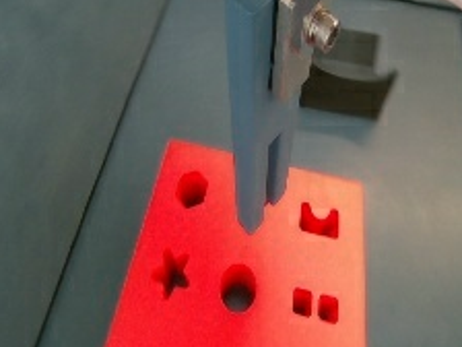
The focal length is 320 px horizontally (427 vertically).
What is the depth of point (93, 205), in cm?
39.7
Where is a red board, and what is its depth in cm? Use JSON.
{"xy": [300, 281], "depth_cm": 31.7}
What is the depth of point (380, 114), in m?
0.48
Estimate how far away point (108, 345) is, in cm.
28.4
